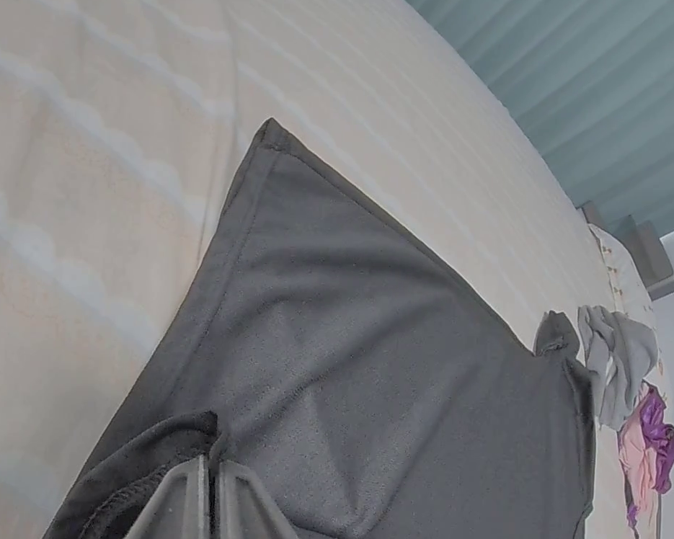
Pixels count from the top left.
depth of point (219, 308)
around 16.7 cm
Camera distance of point (177, 346)?
around 14.6 cm
Taking depth into account, what's the distance between point (281, 338) and point (471, 189)?
around 40.2 cm
Let me check the distance from point (219, 308) to point (50, 184).
around 10.1 cm
please estimate depth for point (471, 189)
around 50.2 cm
How far off is point (62, 413) from whoever took this picture?
around 10.8 cm
Nearer to camera: point (281, 338), or point (36, 470)?
point (36, 470)
Point (177, 346) to point (36, 470), how far?
around 7.6 cm
